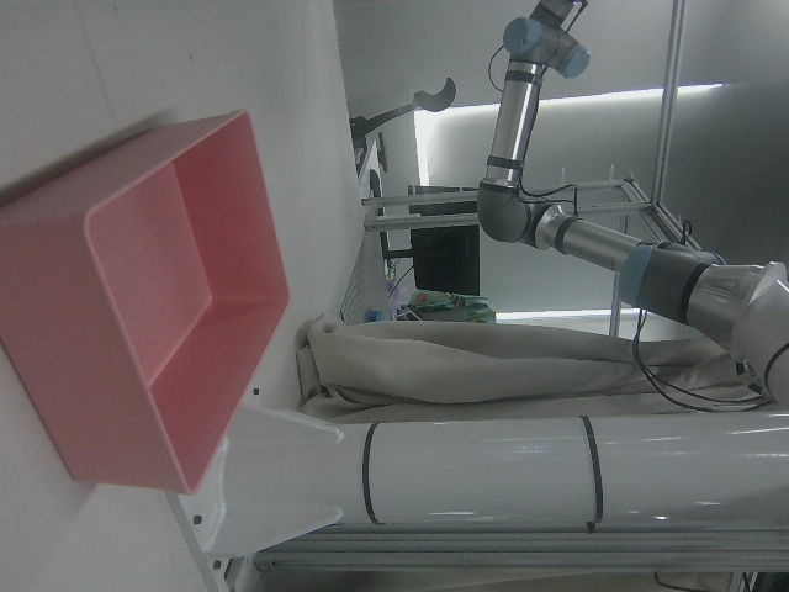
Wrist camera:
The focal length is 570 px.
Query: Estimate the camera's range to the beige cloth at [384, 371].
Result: 101.9cm
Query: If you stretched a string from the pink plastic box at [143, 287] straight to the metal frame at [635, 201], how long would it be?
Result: 162.4cm
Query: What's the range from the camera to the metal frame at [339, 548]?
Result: 79.9cm
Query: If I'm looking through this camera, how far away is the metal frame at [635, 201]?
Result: 180.7cm
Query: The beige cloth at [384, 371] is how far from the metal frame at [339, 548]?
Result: 31.4cm
